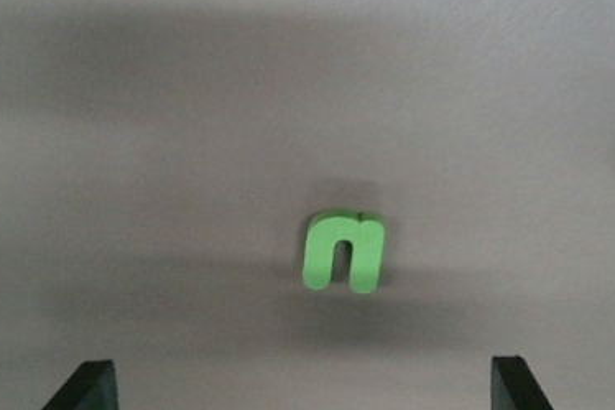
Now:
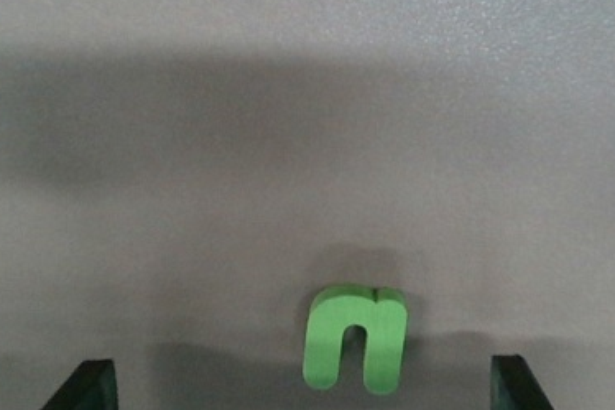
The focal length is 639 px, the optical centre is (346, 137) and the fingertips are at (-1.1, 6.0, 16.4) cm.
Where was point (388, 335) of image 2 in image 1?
[370, 248]
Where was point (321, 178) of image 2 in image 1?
[317, 124]
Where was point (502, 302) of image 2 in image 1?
[459, 224]
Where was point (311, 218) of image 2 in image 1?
[309, 156]
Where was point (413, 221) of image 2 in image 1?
[390, 160]
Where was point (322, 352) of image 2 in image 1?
[318, 261]
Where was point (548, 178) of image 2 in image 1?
[498, 127]
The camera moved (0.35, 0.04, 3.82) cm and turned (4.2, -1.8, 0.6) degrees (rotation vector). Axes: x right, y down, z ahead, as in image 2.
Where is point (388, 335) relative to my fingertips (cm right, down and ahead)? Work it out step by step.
Same point in image 1: (370, 248)
Lens distortion: small
With the camera's turn undone = (370, 248) rotated by (-4.2, 1.8, -0.6) degrees = (392, 297)
Shift in y = 297 - 335 = -38 px
Pixels from centre = 297 - 137 = 160 px
Depth = (focal length * move down - pixels from centre * move ahead) / shift = (639 * 0.04 - 160 * 3.82) / (-38) = (25.56 - 611.2) / (-38) = -585.64 / (-38) = 15.4 cm
Right of the camera = (x - centre x) * depth / focal length = (388 - 346) * 15.4 / 639 = 1.0 cm
Down from the camera = (y - centre y) * depth / focal length = (335 - 137) * 15.4 / 639 = 4.8 cm
Offset = (right, down, depth) - fingertips = (1.0, 4.8, 15.4) - (-1.1, 6.0, 16.4) = (2.1, -1.2, -1.0) cm
Between the fingers? maybe
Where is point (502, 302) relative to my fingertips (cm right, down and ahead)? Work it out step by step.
Same point in image 1: (459, 224)
Lens distortion: small
With the camera's turn undone = (459, 224) rotated by (-4.2, 1.8, -0.6) degrees = (483, 272)
Shift in y = 272 - 302 = -30 px
Pixels from centre = 272 - 137 = 135 px
Depth = (focal length * move down - pixels from centre * move ahead) / shift = (639 * 0.04 - 135 * 3.82) / (-30) = (25.56 - 515.7) / (-30) = -490.14 / (-30) = 16.3 cm
Right of the camera = (x - centre x) * depth / focal length = (502 - 346) * 16.3 / 639 = 4.0 cm
Down from the camera = (y - centre y) * depth / focal length = (302 - 137) * 16.3 / 639 = 4.2 cm
Offset = (right, down, depth) - fingertips = (4.0, 4.2, 16.3) - (-1.1, 6.0, 16.4) = (5.1, -1.8, -0.1) cm
Between the fingers? no
